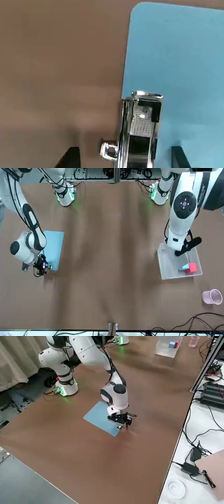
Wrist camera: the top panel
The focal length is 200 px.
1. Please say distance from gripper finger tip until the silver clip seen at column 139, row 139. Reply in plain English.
The silver clip seen at column 139, row 139 is located 22 mm from the end effector's fingertips.
